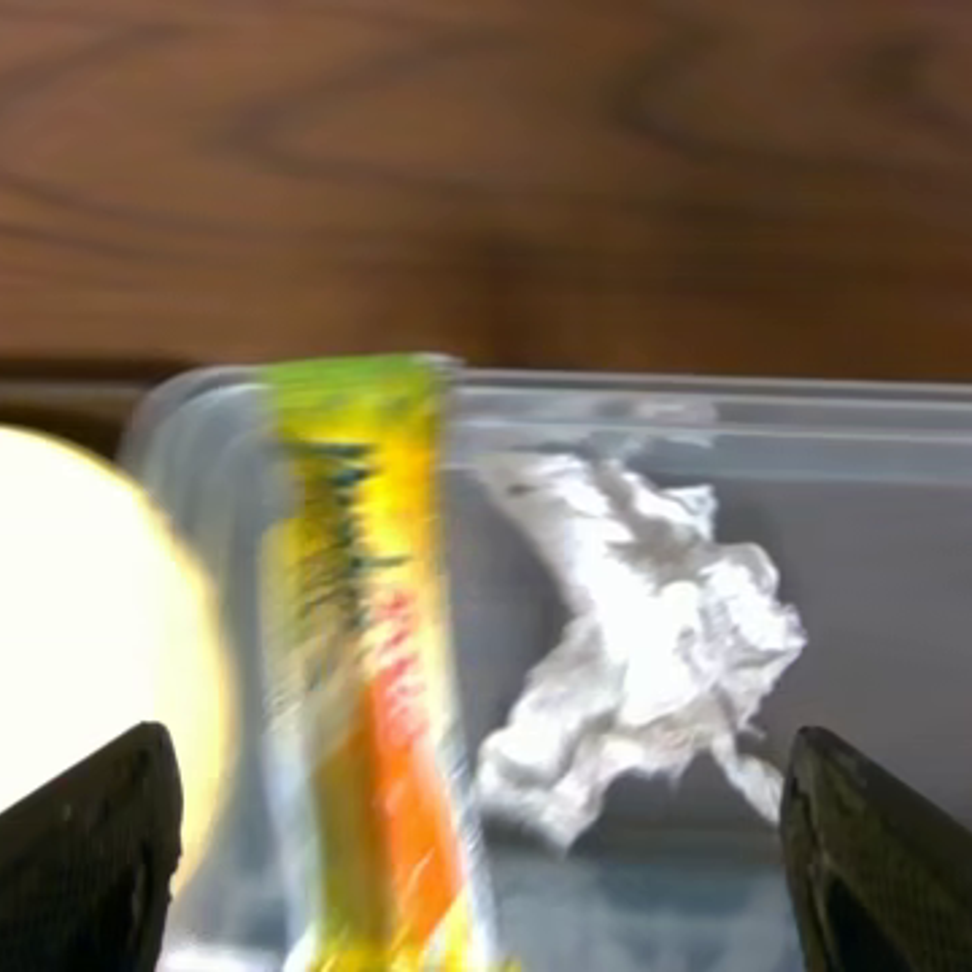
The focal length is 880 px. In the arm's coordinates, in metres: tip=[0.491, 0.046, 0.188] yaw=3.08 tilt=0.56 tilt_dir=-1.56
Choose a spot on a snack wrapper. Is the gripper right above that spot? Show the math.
Snack wrapper: pixel (373, 808)
Going straight down, the gripper lands at: (497, 670)
Error right in the image ≈ -0.023 m
Error up in the image ≈ -0.019 m
Image right, in the arm's axes = (cos(yaw), sin(yaw)) = (cos(3.08), sin(3.08)) = (-0.998, 0.062)
Image up, in the arm's axes = (-sin(yaw), cos(yaw)) = (-0.062, -0.998)
Move = error right × image right + error up × image up = -0.023 × (-0.998, 0.062) + (-0.019) × (-0.062, -0.998) = (0.024, 0.018) m
New position = tip + move = (0.491, 0.046) + (0.024, 0.018) = (0.515, 0.064) m
Length of the move = √(0.024² + 0.018²) = 0.030 m
Lined up (within 0.02 m)? 0.030 ≥ 0.02, so no
